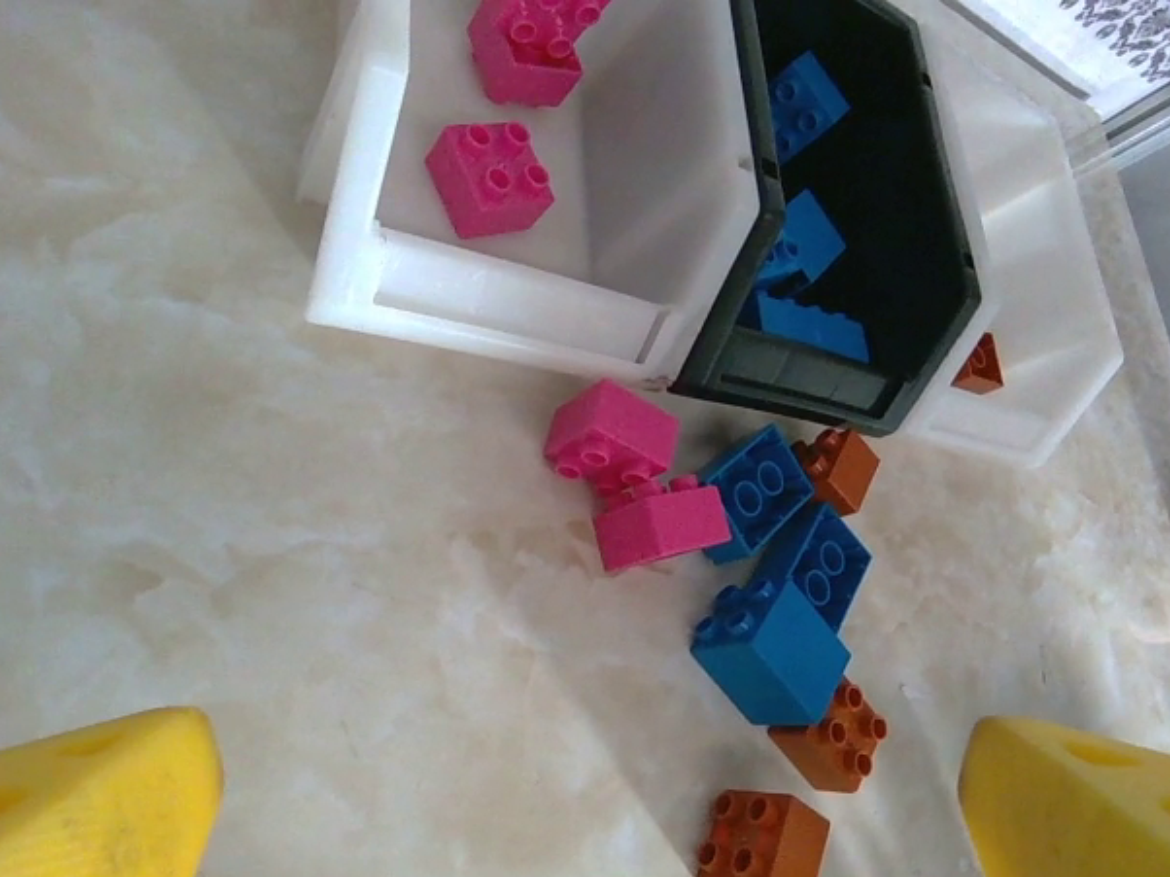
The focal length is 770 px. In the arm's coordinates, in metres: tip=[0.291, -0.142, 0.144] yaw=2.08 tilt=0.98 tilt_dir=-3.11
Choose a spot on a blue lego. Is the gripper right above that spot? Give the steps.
Blue lego: pixel (762, 646)
Spot straight below the gripper: (299, 758)
Error right in the picture ≈ 0.134 m
Error up in the picture ≈ 0.036 m
Picture right, in the arm's axes = (cos(yaw), sin(yaw)) = (cos(2.08), sin(2.08)) = (-0.487, 0.873)
Picture up, in the arm's axes = (-sin(yaw), cos(yaw)) = (-0.873, -0.487)
Move = error right × picture right + error up × picture up = 0.134 × (-0.487, 0.873) + 0.036 × (-0.873, -0.487) = (-0.097, 0.099) m
Target = tip + move = (0.291, -0.142) + (-0.097, 0.099) = (0.194, -0.043) m
Length of the move = √((-0.097)² + 0.099²) = 0.139 m
Lined up (within 0.02 m)? 0.139 ≥ 0.02, so no
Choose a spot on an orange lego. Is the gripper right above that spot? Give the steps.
Orange lego: pixel (762, 850)
Spot straight below the gripper: (299, 758)
Error right in the picture ≈ 0.135 m
Error up in the picture ≈ -0.025 m
Picture right, in the arm's axes = (cos(yaw), sin(yaw)) = (cos(2.08), sin(2.08)) = (-0.487, 0.873)
Picture up, in the arm's axes = (-sin(yaw), cos(yaw)) = (-0.873, -0.487)
Move = error right × picture right + error up × picture up = 0.135 × (-0.487, 0.873) + (-0.025) × (-0.873, -0.487) = (-0.044, 0.130) m
Target = tip + move = (0.291, -0.142) + (-0.044, 0.130) = (0.247, -0.012) m
Length of the move = √((-0.044)² + 0.130²) = 0.137 m
Lined up (within 0.02 m)? 0.137 ≥ 0.02, so no
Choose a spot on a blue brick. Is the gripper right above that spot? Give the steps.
Blue brick: pixel (805, 102)
Spot straight below the gripper: (299, 758)
Error right in the picture ≈ 0.160 m
Error up in the picture ≈ 0.269 m
Picture right, in the arm's axes = (cos(yaw), sin(yaw)) = (cos(2.08), sin(2.08)) = (-0.487, 0.873)
Picture up, in the arm's axes = (-sin(yaw), cos(yaw)) = (-0.873, -0.487)
Move = error right × picture right + error up × picture up = 0.160 × (-0.487, 0.873) + 0.269 × (-0.873, -0.487) = (-0.313, 0.009) m
Target = tip + move = (0.291, -0.142) + (-0.313, 0.009) = (-0.022, -0.133) m
Length of the move = √((-0.313)² + 0.009²) = 0.313 m
Lined up (within 0.02 m)? 0.313 ≥ 0.02, so no
